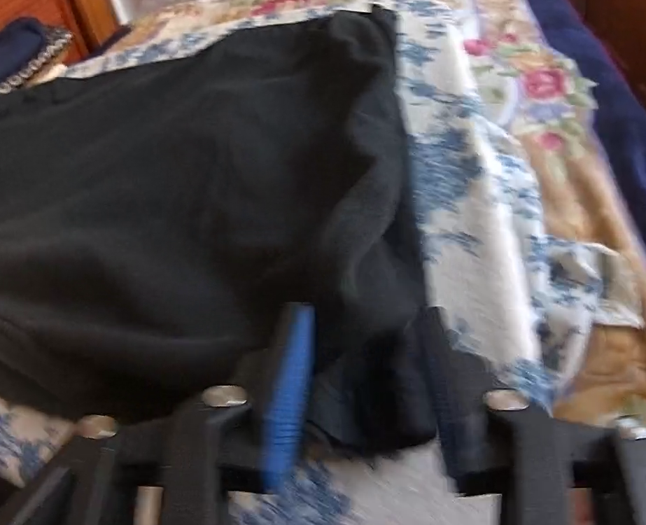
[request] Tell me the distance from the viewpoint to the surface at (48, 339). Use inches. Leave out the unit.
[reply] 6.7
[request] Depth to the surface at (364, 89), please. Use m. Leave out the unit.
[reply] 0.221
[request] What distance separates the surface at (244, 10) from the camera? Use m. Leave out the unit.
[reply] 1.142
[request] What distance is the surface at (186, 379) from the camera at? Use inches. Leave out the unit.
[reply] 6.2
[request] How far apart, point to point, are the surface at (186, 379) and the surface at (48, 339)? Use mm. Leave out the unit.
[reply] 76
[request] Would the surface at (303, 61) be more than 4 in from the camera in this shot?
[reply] yes
